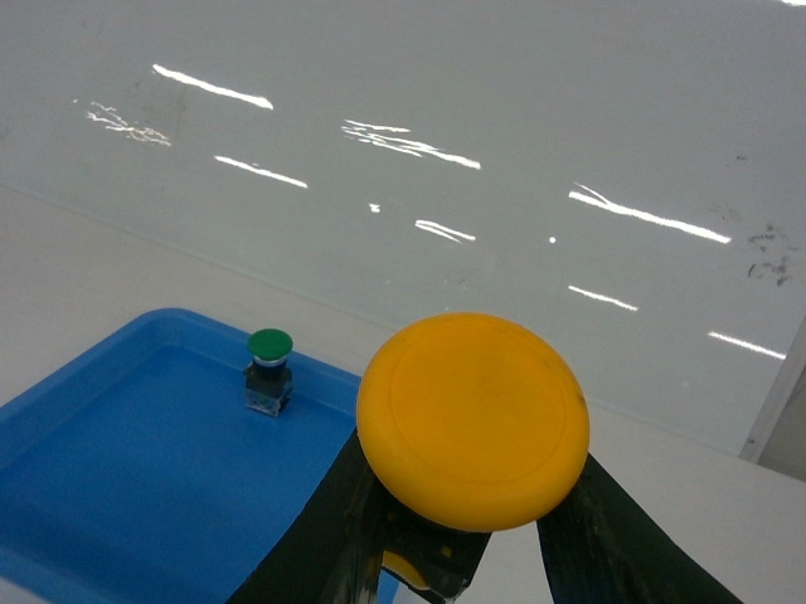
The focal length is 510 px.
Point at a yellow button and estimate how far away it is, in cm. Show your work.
Pixel: (471, 414)
Edges: (358, 422), (587, 422)
Size in pixels = 587 - 358 = 229 px
Actual size: about 3.5 cm
Depth = focal length * actual size / size in pixels = 510 * 3.5 / 229 = 7.8 cm
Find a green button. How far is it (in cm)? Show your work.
Pixel: (270, 345)
Edges: (248, 344), (291, 344)
Size in pixels = 291 - 248 = 43 px
Actual size: about 3.5 cm
Depth = focal length * actual size / size in pixels = 510 * 3.5 / 43 = 41.5 cm
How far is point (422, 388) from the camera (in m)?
0.076
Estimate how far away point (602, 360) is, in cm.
57.8
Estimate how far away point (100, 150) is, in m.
0.688
